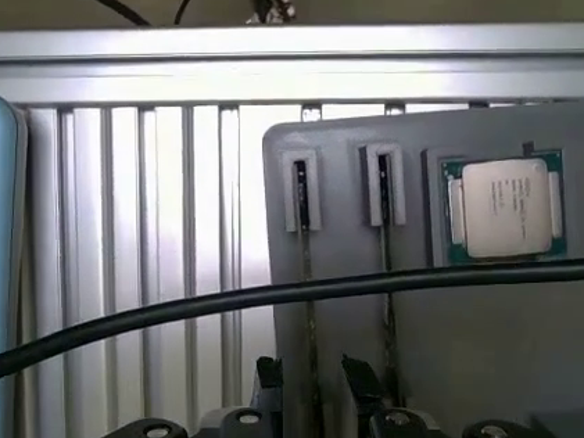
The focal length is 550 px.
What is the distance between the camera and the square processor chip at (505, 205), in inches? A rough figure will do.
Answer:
Estimated at 10 in.
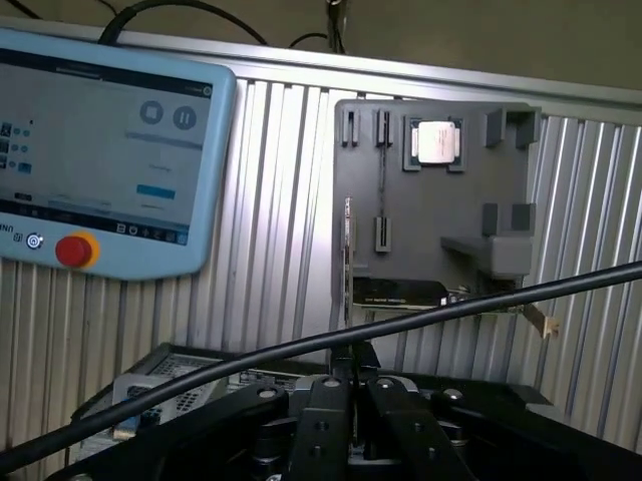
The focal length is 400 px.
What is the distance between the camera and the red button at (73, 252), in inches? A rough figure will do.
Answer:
Estimated at 15 in.
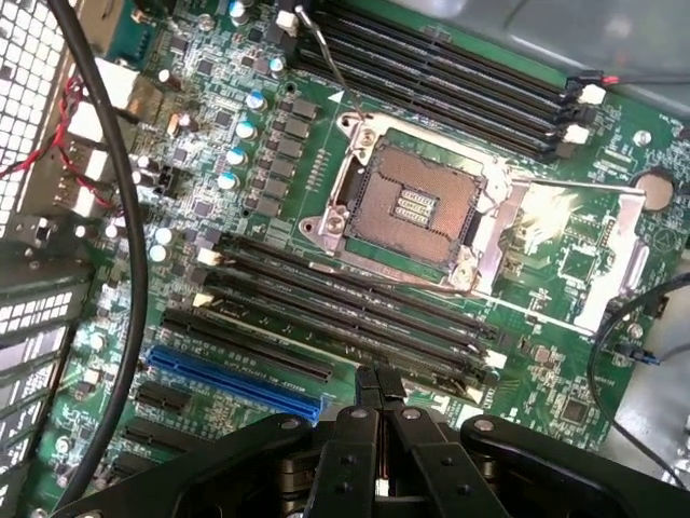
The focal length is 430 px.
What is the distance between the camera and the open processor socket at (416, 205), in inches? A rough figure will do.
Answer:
Estimated at 9 in.
